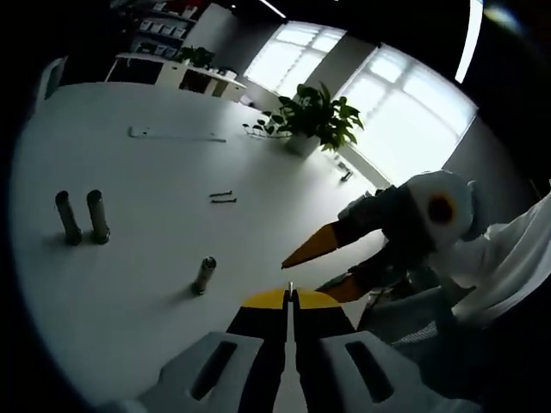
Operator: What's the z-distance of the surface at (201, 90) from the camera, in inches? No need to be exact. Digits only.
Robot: 105
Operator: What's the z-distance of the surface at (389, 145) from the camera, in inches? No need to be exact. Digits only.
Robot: 81
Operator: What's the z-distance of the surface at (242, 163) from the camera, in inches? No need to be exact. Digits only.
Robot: 18
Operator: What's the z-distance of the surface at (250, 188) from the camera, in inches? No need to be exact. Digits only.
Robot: 16
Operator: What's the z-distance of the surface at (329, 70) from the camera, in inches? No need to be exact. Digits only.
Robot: 87
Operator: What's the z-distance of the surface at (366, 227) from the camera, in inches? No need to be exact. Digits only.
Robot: 6
